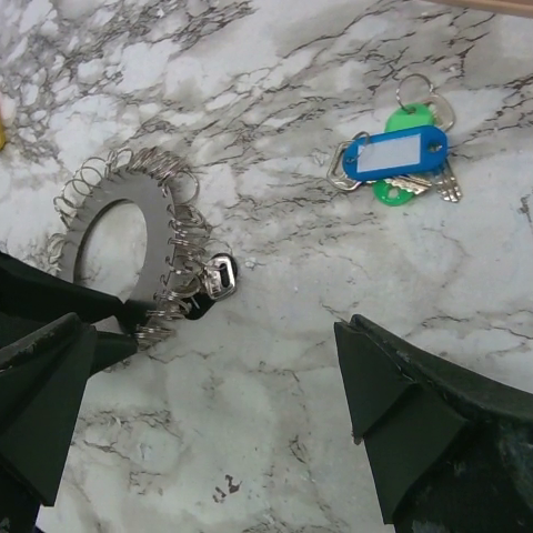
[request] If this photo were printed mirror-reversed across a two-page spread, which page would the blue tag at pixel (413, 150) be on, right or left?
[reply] Left
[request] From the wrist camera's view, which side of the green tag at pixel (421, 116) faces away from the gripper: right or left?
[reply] Right
